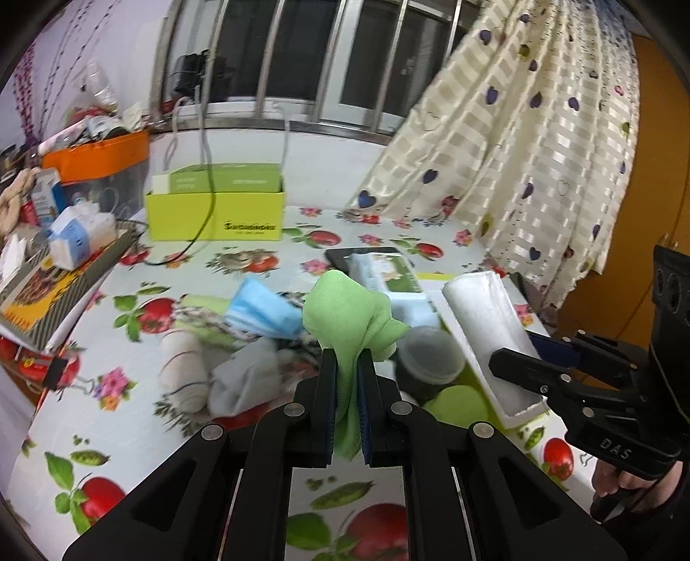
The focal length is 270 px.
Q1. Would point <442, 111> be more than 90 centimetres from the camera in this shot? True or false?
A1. False

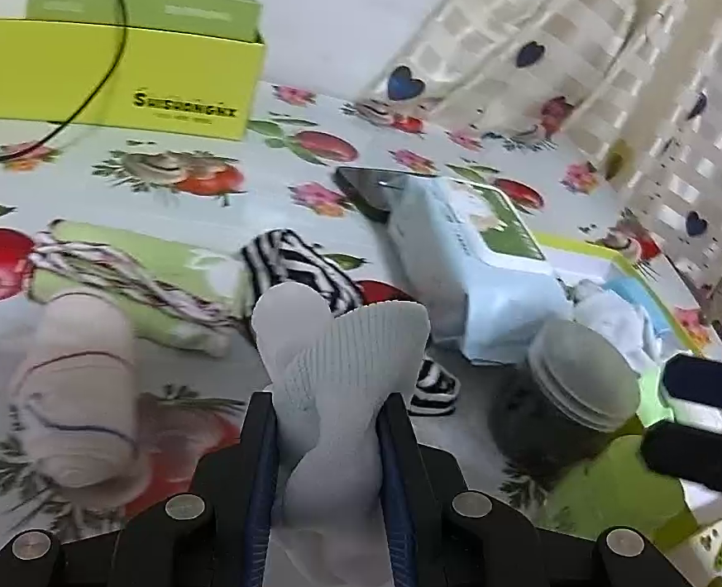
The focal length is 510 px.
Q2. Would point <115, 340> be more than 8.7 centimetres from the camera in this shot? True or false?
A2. True

